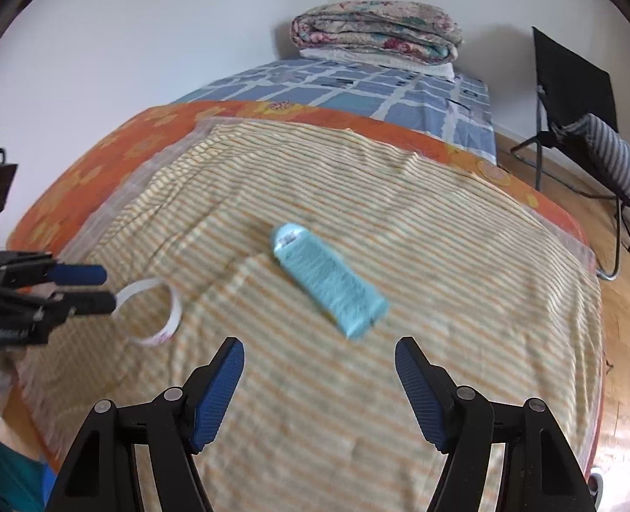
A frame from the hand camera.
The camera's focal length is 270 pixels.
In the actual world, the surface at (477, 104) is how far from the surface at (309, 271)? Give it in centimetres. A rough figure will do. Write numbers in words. Eighty-one centimetres
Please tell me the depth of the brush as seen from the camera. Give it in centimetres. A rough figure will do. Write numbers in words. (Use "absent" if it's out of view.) absent
